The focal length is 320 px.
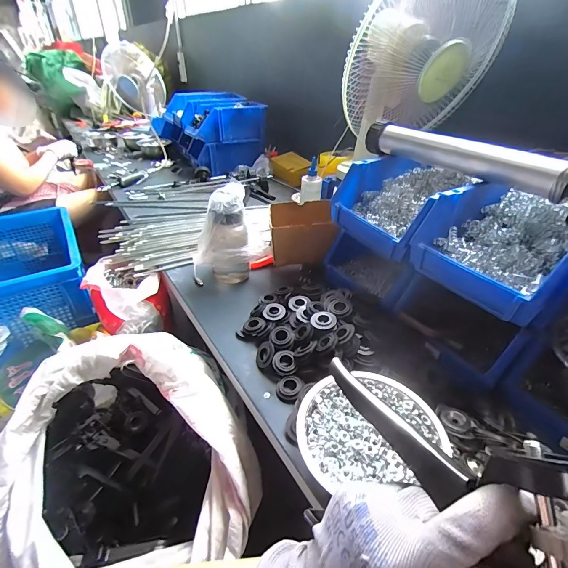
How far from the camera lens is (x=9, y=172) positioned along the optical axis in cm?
127.1

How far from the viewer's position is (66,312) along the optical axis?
1064 millimetres

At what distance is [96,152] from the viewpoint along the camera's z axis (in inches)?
76.05

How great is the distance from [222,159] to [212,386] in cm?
119.3

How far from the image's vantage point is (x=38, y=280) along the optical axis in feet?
3.056

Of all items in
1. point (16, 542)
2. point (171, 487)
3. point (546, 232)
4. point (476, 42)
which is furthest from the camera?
point (476, 42)

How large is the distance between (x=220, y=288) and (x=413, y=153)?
51.8 centimetres

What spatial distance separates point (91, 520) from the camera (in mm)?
588

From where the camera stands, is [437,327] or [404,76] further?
[404,76]

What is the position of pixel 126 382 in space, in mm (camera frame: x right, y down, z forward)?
(-356, 222, 724)

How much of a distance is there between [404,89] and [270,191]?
63.3cm

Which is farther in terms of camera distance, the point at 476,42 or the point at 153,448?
the point at 476,42

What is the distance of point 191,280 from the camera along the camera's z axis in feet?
2.648

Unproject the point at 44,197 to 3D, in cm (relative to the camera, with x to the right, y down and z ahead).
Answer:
(-112.6, -40.5, 151.4)

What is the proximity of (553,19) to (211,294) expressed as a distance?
3.252 feet

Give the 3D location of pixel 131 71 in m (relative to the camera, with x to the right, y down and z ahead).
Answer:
(-1.022, -1.421, 2.149)

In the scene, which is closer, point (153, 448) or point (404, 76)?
point (153, 448)

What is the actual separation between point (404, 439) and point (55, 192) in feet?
6.373

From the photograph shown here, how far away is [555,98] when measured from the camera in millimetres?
810

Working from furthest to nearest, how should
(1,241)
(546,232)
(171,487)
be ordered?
(1,241) → (171,487) → (546,232)

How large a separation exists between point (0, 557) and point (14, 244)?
4.160ft

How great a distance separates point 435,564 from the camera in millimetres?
152

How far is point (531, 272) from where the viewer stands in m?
0.476
